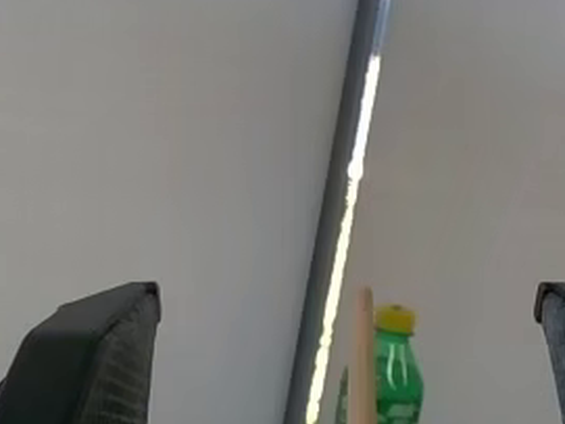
| depth to point (272, 406) | 99.7 centimeters |
| distance camera to point (288, 335) | 99.4 centimeters |
| larger camera distance point (17, 368) or point (317, 166) | point (317, 166) |
| front-most of point (128, 326), point (297, 155) | point (128, 326) |
